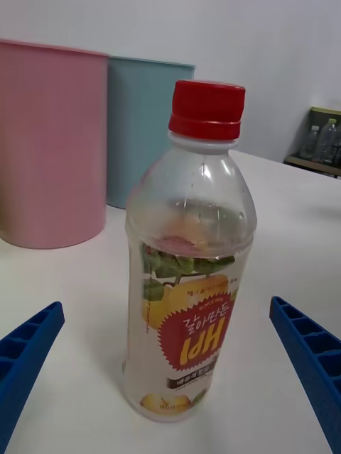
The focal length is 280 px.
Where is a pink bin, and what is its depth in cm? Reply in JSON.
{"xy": [53, 118], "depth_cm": 28.2}
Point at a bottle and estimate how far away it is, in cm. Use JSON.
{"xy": [190, 232], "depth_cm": 12.2}
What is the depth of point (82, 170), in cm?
33.0
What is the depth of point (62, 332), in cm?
24.9
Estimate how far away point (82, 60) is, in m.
0.27
